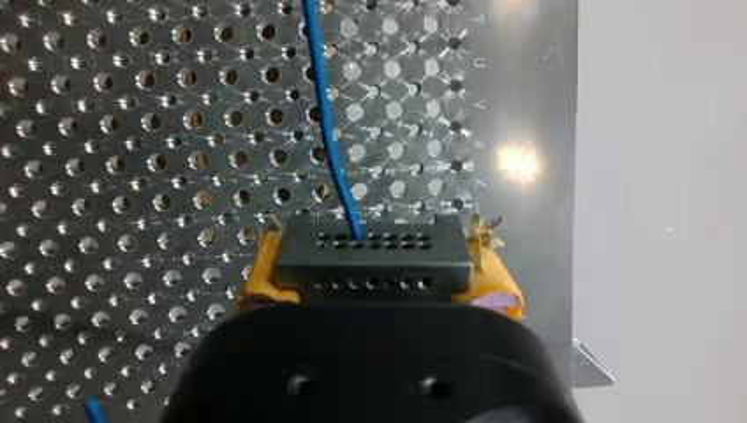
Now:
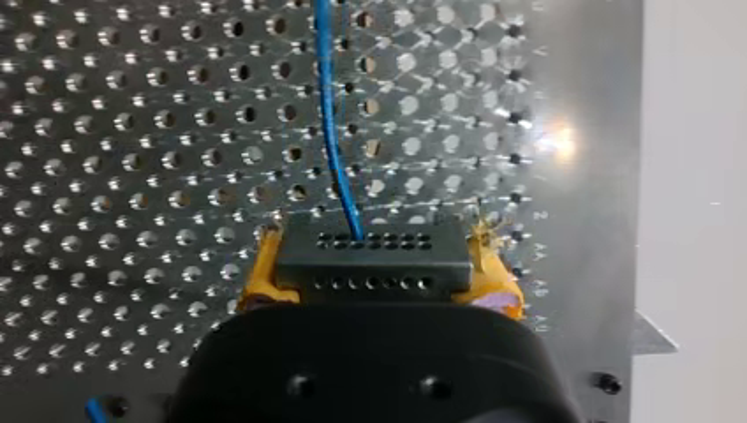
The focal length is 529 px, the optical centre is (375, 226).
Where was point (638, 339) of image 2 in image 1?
[576, 373]
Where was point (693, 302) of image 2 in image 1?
[628, 338]
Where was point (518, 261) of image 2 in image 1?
hidden
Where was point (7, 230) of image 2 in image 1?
out of view
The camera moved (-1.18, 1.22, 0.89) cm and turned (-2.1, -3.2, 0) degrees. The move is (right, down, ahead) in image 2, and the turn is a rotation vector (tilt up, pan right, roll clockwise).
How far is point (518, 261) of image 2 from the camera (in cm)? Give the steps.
In image 1: hidden, so can't triangulate
Depth by eye: about 29.1 cm
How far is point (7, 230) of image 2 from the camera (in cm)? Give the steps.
In image 1: out of view, so can't triangulate
Depth by eye: about 28.0 cm
